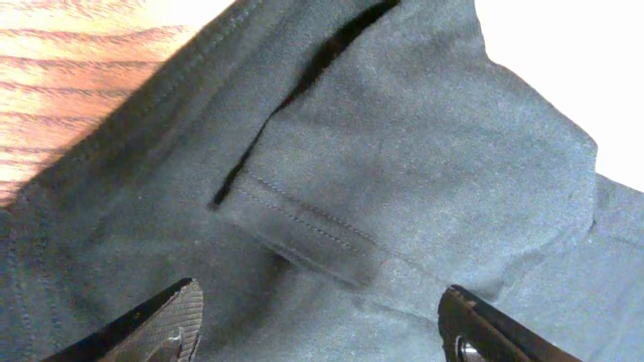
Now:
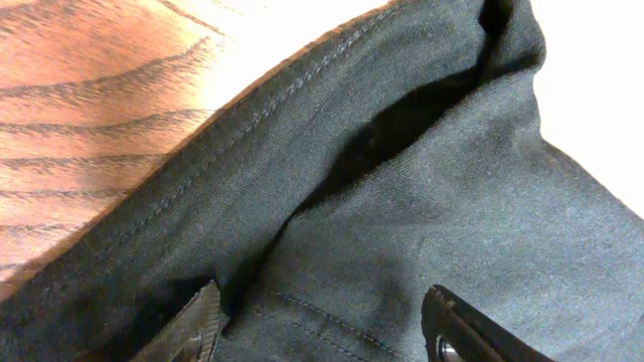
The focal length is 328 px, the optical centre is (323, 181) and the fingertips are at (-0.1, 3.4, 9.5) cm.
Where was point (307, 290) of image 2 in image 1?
[285, 181]
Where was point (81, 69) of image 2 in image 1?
out of view
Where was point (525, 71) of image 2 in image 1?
out of view
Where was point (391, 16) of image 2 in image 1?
out of view
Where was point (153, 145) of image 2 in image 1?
[153, 54]
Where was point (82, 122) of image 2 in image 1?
[95, 31]
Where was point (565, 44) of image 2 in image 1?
out of view
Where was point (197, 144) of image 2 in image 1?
[187, 48]
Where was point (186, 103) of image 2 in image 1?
[178, 18]
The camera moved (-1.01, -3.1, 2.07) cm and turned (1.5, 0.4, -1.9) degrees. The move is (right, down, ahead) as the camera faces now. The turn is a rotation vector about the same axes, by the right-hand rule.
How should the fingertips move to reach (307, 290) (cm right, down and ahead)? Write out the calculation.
In image 1: (285, 181)
Lens distortion: small
Without the rotation = (285, 181) rotated by (-1.5, -0.4, 1.9) degrees = (283, 188)
Disparity in y = 188 − 290 = -102 px
Pixels from centre = 188 − 181 = 7 px
Depth = (focal length × move down − pixels from centre × move ahead) / disparity = (328 × (-3.1) − 7 × 2.07) / (-102) = (-1016.8 − 14.49) / (-102) = -1031.29 / (-102) = 10.1 cm
Right of the camera = (x − centre x) × depth / focal length = (307 − 323) × 10.1 / 328 = -0.5 cm
Down from the camera = (y − centre y) × depth / focal length = (290 − 181) × 10.1 / 328 = 3.4 cm
From the fingertips = (right, down, depth) − fingertips = (-0.5, 3.4, 10.1) − (-0.1, 3.4, 9.5) = (-0.4, 0.0, 0.6) cm
Between the fingers? maybe
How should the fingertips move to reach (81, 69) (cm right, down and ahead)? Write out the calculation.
In image 1: out of view, so can't triangulate
Depth by eye ≈ 7.6 cm
Right of the camera = (x − centre x) × depth / focal length = (81 − 323) × 7.6 / 328 = -5.6 cm
Down from the camera = (y − centre y) × depth / focal length = (69 − 181) × 7.6 / 328 = -2.6 cm
From the fingertips = (right, down, depth) − fingertips = (-5.6, -2.6, 7.6) − (-0.1, 3.4, 9.5) = (-5.5, -6.0, -1.9) cm
Between the fingers? no
